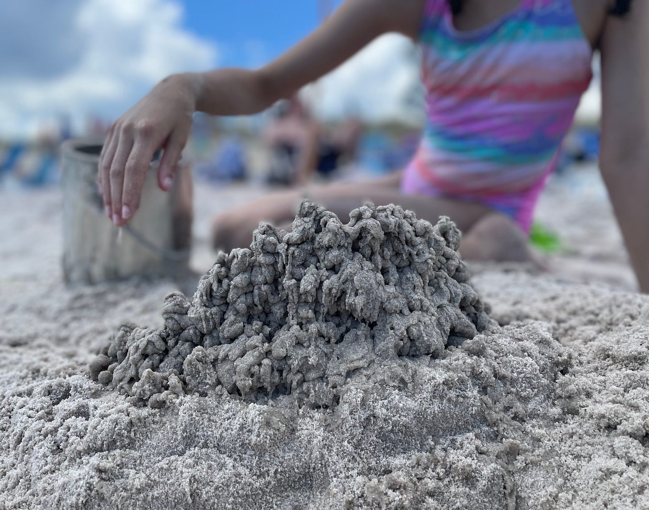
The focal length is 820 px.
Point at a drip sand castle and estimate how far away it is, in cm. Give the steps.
Pixel: (305, 313)
Opposite edges: (91, 371), (464, 267)
Apparent size = sqrt((464 - 91)^2 + (371 - 267)^2) = 387 px
Real size: about 32.6 cm
Distance from the camera = focal length * real size / apparent size = 820 * 32.6 / 387 = 69.1 cm
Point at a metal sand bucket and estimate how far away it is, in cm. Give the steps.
Pixel: (129, 241)
Opposite edges: (63, 196), (188, 254)
Apparent size = sqrt((188 - 63)^2 + (254 - 196)^2) = 138 px
Real size: about 18.2 cm
Distance from the camera = focal length * real size / apparent size = 820 * 18.2 / 138 = 108.1 cm
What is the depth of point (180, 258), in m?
1.136
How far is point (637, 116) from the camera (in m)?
0.960
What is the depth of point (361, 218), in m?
0.693
